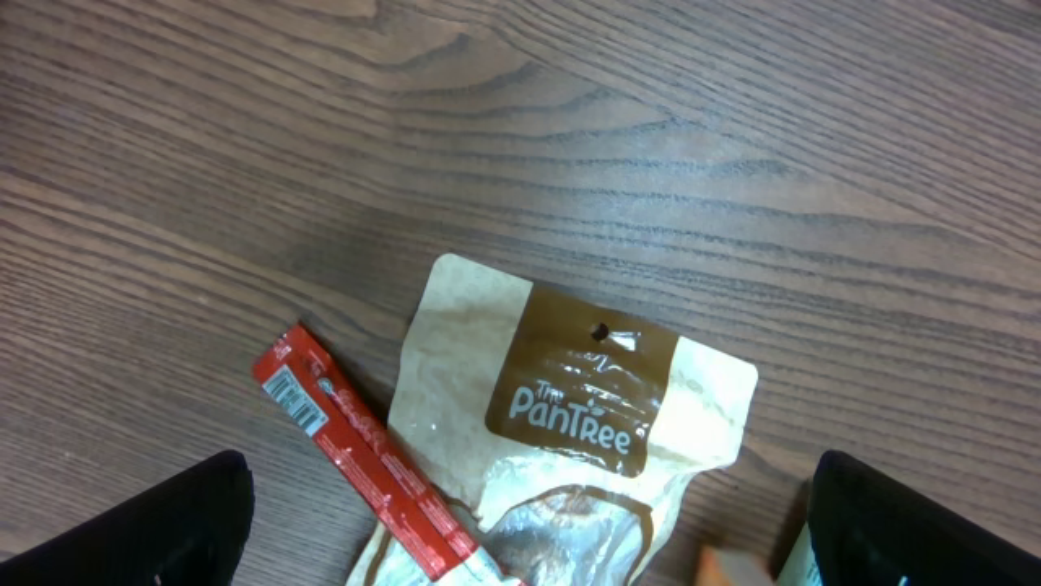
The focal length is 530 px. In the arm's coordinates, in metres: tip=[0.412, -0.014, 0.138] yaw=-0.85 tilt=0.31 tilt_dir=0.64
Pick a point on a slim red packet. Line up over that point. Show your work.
Slim red packet: at (298, 375)
Going straight down, the gripper lands at: (511, 330)
Error right in the image: about -0.094 m
Error up in the image: about -0.022 m
Image right, in the arm's axes = (cos(yaw), sin(yaw)) = (cos(-0.85), sin(-0.85)) = (0.660, -0.751)
Image up, in the arm's axes = (-sin(yaw), cos(yaw)) = (0.751, 0.660)
Move = error right * image right + error up * image up = -0.094 * (0.660, -0.751) + (-0.022) * (0.751, 0.660) = (-0.079, 0.056) m
Goal = tip + move = (0.412, -0.014) + (-0.079, 0.056) = (0.333, 0.042) m
Distance to move = sqrt((-0.079)^2 + 0.056^2) = 0.097 m
Lined up before moving (within 0.02 m)? 0.097 >= 0.02, so no
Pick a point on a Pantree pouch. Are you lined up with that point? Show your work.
Pantree pouch: at (565, 409)
Going straight down, the gripper lands at: (511, 330)
Error right in the image: about 0.023 m
Error up in the image: about -0.030 m
Image right, in the arm's axes = (cos(yaw), sin(yaw)) = (cos(-0.85), sin(-0.85)) = (0.660, -0.751)
Image up, in the arm's axes = (-sin(yaw), cos(yaw)) = (0.751, 0.660)
Move = error right * image right + error up * image up = 0.023 * (0.660, -0.751) + (-0.030) * (0.751, 0.660) = (-0.007, -0.037) m
Goal = tip + move = (0.412, -0.014) + (-0.007, -0.037) = (0.405, -0.051) m
Distance to move = sqrt((-0.007)^2 + (-0.037)^2) = 0.038 m
Lined up (within 0.02 m)? 0.038 >= 0.02, so no
